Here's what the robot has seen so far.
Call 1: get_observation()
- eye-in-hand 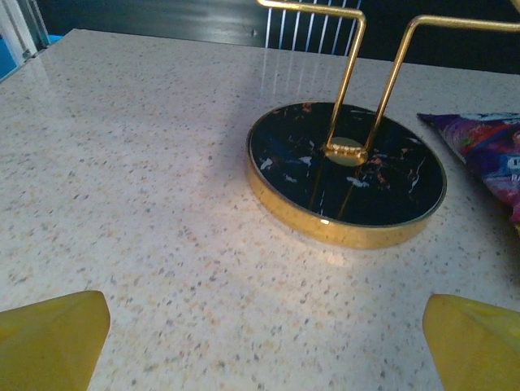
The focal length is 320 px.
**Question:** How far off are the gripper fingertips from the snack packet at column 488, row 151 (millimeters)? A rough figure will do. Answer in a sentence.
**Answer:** The straight-line distance between the gripper tips and the snack packet at column 488, row 151 is 249 mm.

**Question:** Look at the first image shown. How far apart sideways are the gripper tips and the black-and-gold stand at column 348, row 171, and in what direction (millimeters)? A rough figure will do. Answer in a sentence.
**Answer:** To be in line with the black-and-gold stand at column 348, row 171, the fingertips should slide 61 mm right.

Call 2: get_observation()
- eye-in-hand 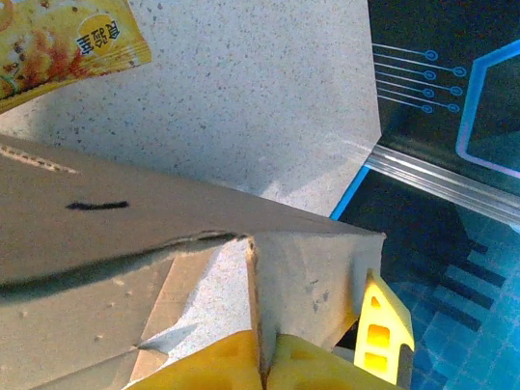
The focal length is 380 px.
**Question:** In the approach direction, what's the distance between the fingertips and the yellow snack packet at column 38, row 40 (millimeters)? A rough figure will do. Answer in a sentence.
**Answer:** Counting only the direction the gripper points, the yellow snack packet at column 38, row 40 is ahead of the jaw tips by 143 mm.

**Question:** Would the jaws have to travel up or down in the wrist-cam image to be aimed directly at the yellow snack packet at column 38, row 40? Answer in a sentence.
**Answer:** From the wrist cam's viewpoint, getting the tool on the yellow snack packet at column 38, row 40 means going up.

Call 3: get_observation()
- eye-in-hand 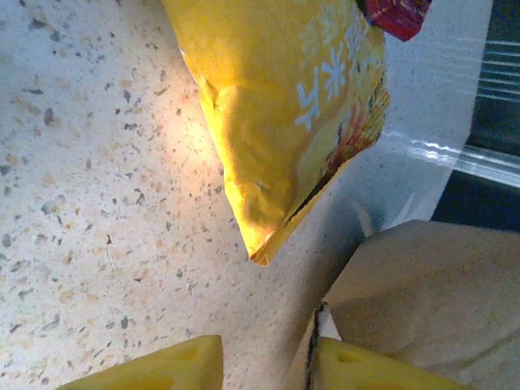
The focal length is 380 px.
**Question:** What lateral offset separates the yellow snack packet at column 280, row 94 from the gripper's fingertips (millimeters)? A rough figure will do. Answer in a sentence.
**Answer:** Measured left/right from the fingertips, the yellow snack packet at column 280, row 94 sits 4 mm right.

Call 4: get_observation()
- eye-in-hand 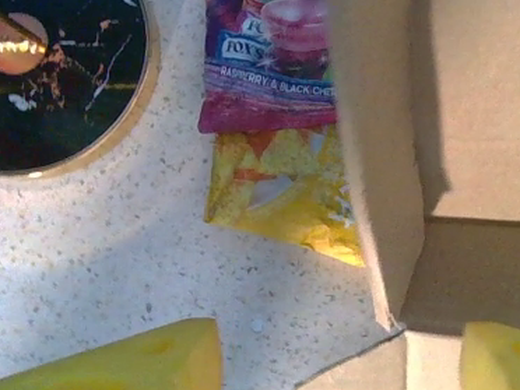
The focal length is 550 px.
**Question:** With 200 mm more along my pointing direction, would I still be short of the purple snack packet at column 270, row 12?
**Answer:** yes

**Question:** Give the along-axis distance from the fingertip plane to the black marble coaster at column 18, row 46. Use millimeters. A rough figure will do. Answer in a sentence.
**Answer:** Along the tool axis, the black marble coaster at column 18, row 46 sits beyond the tool tip by 231 mm.

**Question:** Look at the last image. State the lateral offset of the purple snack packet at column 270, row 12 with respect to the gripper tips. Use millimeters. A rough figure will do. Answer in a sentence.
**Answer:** The arm's lateral step to align the jaws with the purple snack packet at column 270, row 12 is 40 mm left.

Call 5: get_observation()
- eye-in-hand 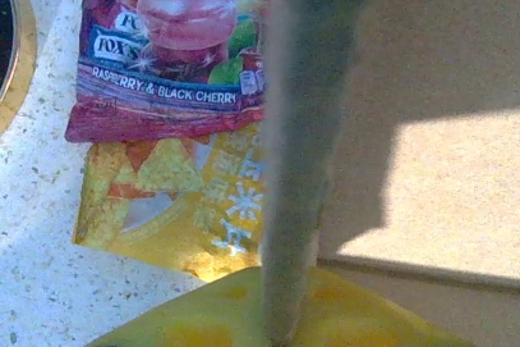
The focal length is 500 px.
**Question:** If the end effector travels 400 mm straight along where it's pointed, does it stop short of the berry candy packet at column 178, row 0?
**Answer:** no

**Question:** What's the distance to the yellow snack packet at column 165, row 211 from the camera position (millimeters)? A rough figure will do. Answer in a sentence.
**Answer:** The camera is separated from the yellow snack packet at column 165, row 211 by 244 mm.

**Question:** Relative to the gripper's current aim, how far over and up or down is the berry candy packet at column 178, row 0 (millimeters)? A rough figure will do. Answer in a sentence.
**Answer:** The in-plane displacement between the gripper axis and the berry candy packet at column 178, row 0 amounts to 51 mm left and 12 mm up.

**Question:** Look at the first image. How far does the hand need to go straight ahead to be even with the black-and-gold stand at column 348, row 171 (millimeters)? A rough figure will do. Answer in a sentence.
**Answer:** The gripper's remaining advance to be level with the black-and-gold stand at column 348, row 171 is 148 mm.

